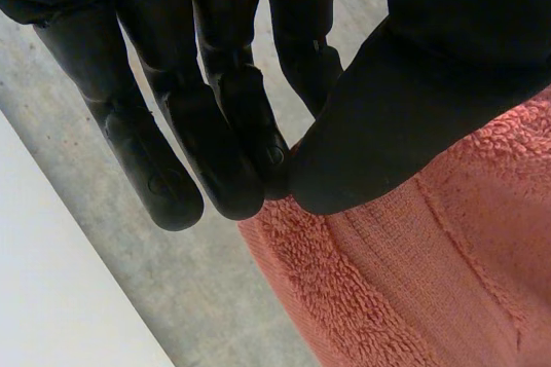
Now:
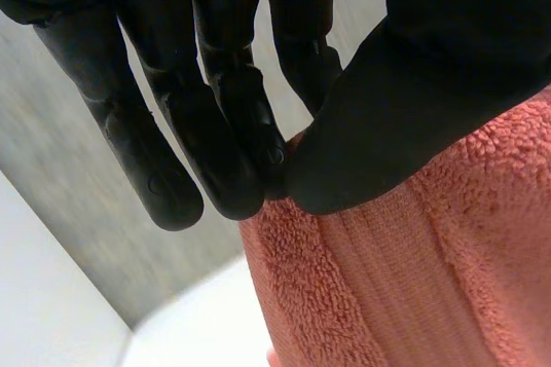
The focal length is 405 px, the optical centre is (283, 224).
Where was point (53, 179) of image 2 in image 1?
[160, 286]
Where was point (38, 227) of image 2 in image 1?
[145, 334]
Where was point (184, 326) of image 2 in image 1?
out of view
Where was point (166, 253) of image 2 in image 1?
[265, 359]
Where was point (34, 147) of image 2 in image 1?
[145, 257]
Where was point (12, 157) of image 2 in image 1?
[126, 267]
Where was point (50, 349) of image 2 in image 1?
out of view
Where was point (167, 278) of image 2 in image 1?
out of view
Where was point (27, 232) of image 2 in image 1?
[135, 341]
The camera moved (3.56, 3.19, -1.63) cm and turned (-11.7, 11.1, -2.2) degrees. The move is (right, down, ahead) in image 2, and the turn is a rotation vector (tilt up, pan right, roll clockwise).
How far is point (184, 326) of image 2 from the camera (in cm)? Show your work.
Match in image 1: out of view, so can't triangulate
Depth by eye ≈ 58.3 cm
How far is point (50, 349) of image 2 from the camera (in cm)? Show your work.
Match in image 1: out of view, so can't triangulate
Depth by eye ≈ 49.0 cm
